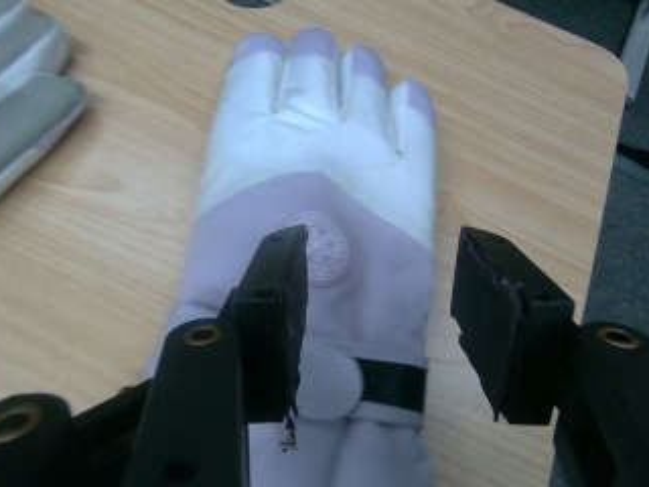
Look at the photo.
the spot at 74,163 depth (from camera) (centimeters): 21.3
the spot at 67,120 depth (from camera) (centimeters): 20.8
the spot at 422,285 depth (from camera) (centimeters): 17.4
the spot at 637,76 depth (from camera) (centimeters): 115.2
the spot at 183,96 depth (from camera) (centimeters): 23.9
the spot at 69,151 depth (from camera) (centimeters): 21.6
